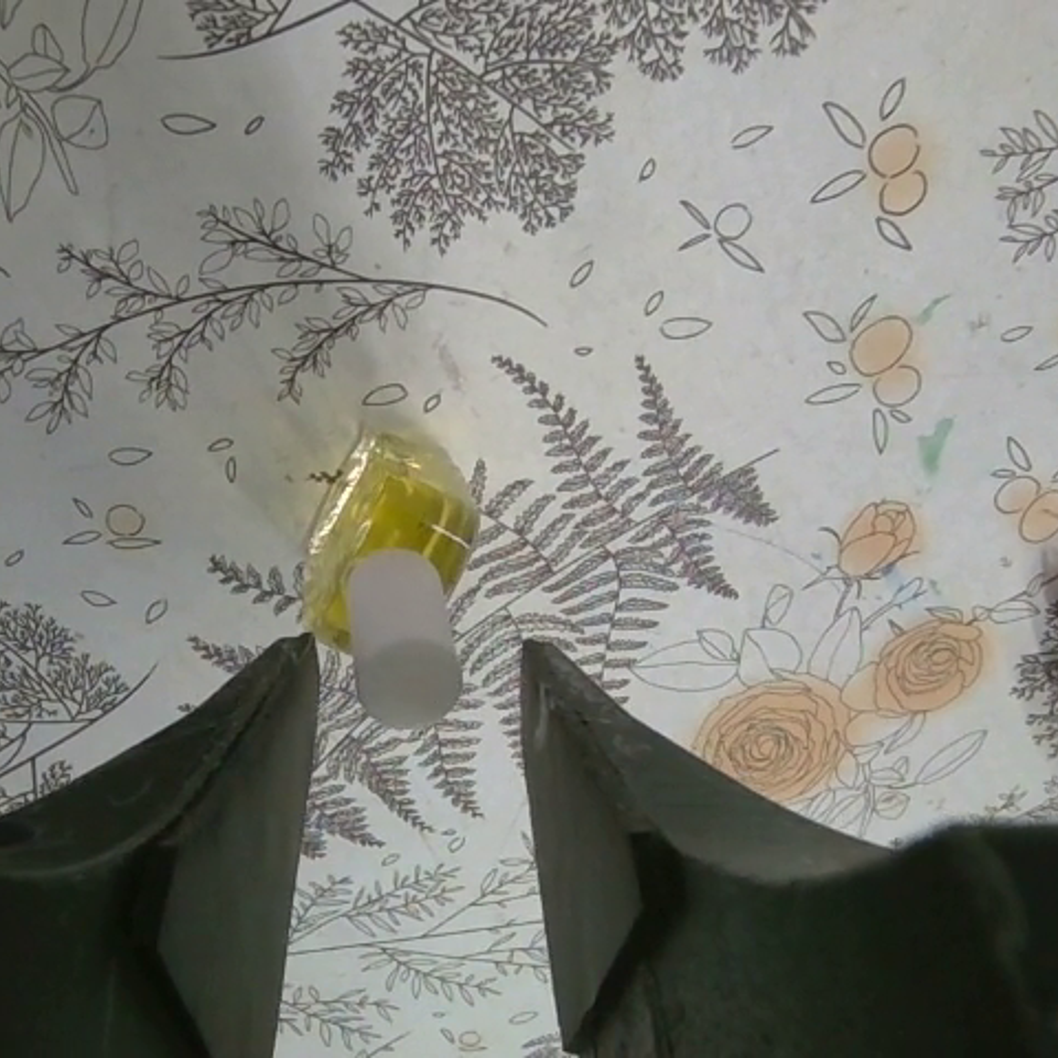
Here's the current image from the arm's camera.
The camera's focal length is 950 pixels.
Of the bottle at (397, 516) and the white cap at (404, 655), the one nearer the lens is the white cap.
